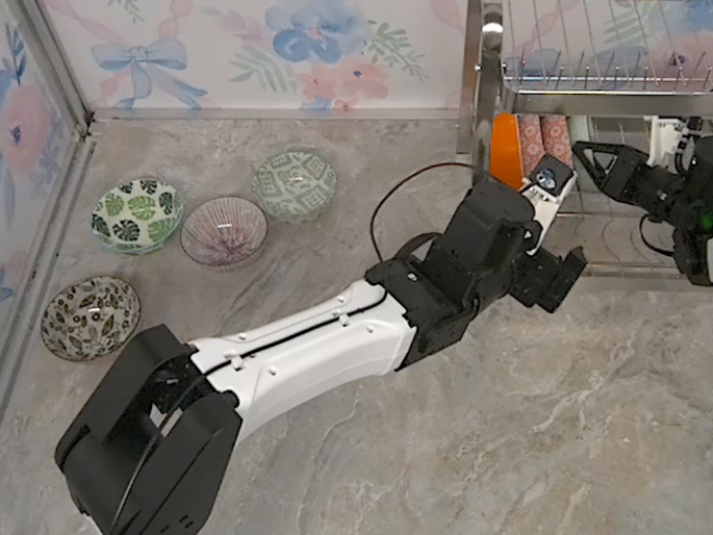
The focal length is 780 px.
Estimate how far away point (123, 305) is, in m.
0.983
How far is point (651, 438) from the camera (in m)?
0.907
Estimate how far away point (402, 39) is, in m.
1.165
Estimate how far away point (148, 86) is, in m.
1.232
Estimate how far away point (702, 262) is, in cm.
85.3
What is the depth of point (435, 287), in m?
0.657
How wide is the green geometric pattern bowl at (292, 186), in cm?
11.4
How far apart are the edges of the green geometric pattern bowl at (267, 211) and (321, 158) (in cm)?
10.8
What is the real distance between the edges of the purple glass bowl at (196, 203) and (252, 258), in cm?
10.5
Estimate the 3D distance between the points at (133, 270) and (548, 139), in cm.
58.4
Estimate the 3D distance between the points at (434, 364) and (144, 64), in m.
0.646
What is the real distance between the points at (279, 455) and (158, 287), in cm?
29.2
